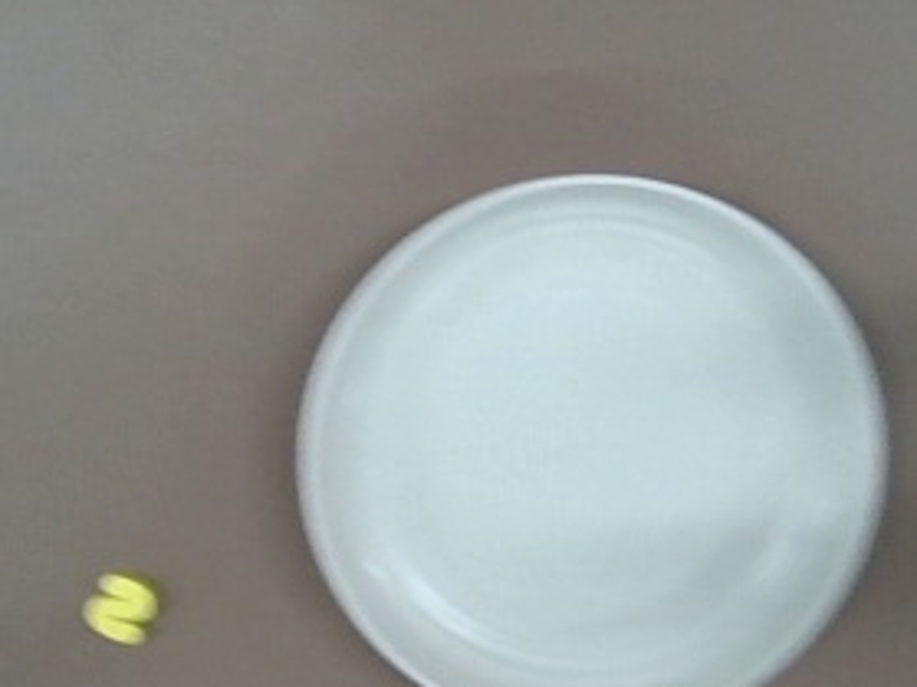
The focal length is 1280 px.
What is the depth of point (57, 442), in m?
0.463
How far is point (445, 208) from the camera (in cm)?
44.5
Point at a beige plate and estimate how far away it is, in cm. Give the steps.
Pixel: (596, 455)
Edge pixels: (297, 456), (889, 456)
Size in pixels = 889 - 297 = 592 px
Physical size ~ 20.3 cm
Distance = focal length * physical size / size in pixels = 1280 * 20.3 / 592 = 43.9 cm
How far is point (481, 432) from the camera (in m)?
0.457
